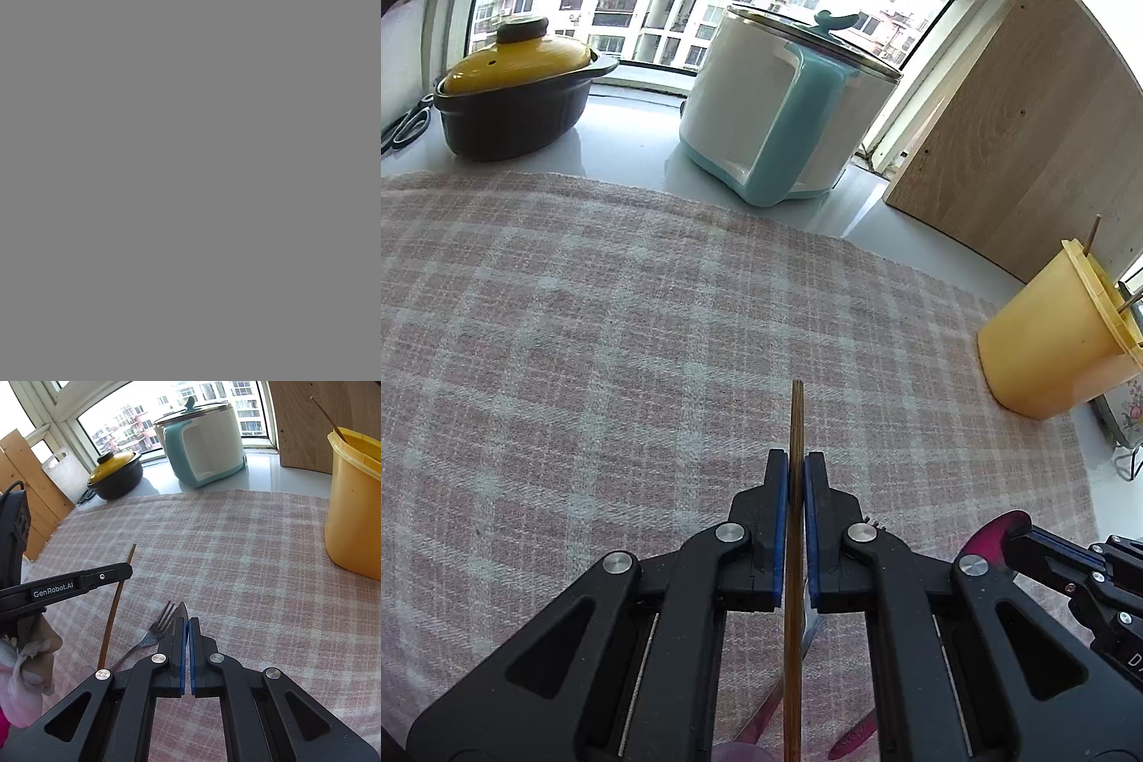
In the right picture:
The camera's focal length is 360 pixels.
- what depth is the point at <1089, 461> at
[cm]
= 31
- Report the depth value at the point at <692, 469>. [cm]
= 17
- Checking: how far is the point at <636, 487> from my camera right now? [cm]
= 15
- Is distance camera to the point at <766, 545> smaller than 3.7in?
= yes
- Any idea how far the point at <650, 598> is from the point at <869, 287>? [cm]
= 27
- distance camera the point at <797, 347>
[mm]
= 224
